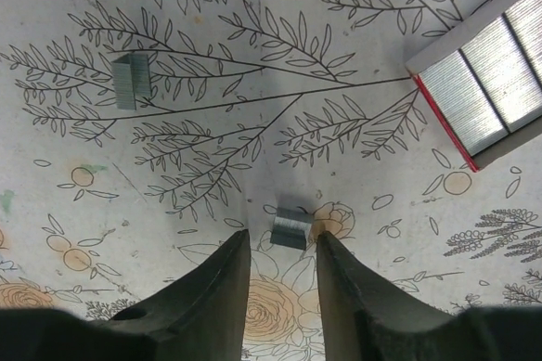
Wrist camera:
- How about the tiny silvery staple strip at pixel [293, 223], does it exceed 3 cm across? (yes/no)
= no
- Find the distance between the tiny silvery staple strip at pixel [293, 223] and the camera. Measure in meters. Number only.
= 0.15
